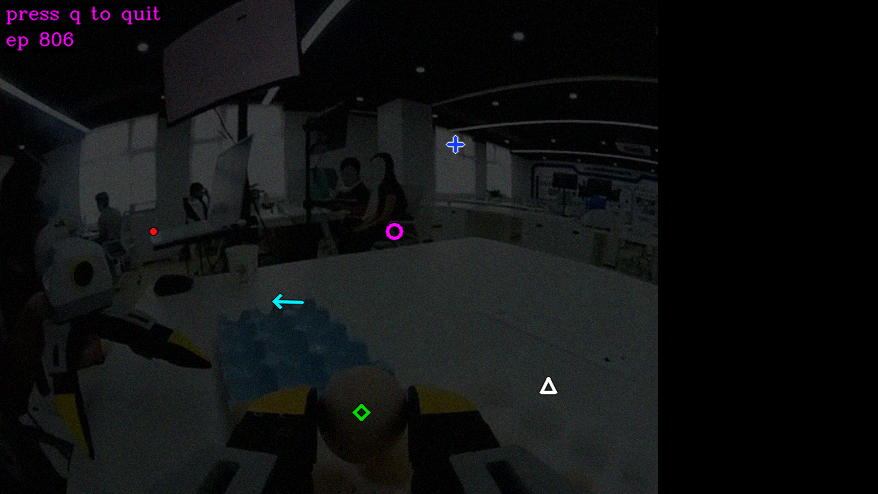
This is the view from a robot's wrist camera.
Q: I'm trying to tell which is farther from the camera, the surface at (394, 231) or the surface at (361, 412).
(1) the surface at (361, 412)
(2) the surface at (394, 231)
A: 2
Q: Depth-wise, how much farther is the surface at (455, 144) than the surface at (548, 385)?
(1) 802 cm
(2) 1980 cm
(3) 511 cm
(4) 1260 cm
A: 3
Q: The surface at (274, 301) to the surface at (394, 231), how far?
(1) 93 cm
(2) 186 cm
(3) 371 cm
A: 2
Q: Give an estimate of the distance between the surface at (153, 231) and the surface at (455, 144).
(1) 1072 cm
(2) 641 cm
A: 2
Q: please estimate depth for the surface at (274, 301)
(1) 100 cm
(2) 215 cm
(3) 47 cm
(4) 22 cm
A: 3
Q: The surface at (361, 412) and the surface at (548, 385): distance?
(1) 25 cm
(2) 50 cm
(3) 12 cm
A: 1
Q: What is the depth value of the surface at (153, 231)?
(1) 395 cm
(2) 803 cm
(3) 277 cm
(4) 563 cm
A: 1
